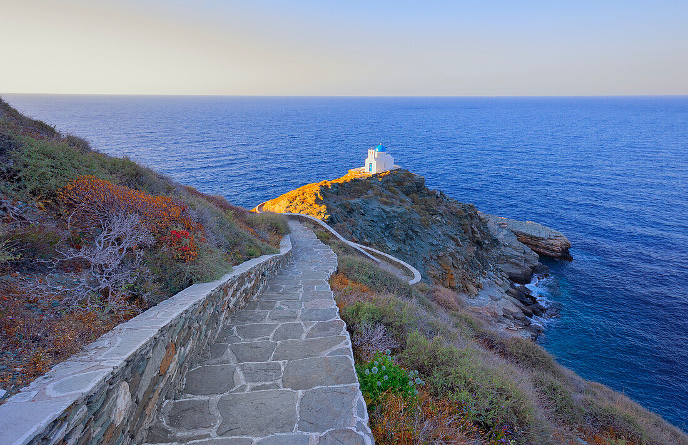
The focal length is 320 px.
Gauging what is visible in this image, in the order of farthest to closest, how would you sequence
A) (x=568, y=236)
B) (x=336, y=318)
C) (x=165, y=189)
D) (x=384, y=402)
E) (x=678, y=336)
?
(x=568, y=236)
(x=678, y=336)
(x=165, y=189)
(x=336, y=318)
(x=384, y=402)

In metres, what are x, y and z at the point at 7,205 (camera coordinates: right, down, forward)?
(-4.57, -0.23, 4.37)

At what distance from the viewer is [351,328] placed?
5.57m

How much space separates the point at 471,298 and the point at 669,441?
13.8m

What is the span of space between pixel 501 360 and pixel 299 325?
566 centimetres

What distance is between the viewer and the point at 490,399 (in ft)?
14.5

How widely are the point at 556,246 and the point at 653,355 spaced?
42.2 ft

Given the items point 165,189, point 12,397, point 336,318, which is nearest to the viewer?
point 12,397

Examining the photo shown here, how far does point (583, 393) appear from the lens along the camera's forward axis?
8.56 meters

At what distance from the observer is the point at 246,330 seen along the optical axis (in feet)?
17.5

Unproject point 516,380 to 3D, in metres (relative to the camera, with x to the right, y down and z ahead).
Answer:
(3.18, 2.91, 5.90)

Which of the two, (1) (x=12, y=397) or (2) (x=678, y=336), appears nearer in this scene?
(1) (x=12, y=397)

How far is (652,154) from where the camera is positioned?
218ft

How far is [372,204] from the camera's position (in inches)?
971

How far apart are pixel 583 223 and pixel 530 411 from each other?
3938cm

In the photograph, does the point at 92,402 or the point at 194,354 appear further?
the point at 194,354

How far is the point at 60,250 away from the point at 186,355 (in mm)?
2201

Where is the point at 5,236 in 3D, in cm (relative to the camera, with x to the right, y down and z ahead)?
(-411, 17, 390)

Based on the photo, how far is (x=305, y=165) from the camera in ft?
184

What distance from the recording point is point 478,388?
4.58m

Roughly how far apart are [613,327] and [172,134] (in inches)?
3374

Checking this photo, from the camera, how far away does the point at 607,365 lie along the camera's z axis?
18.0 meters

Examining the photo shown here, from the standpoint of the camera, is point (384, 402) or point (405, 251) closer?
point (384, 402)
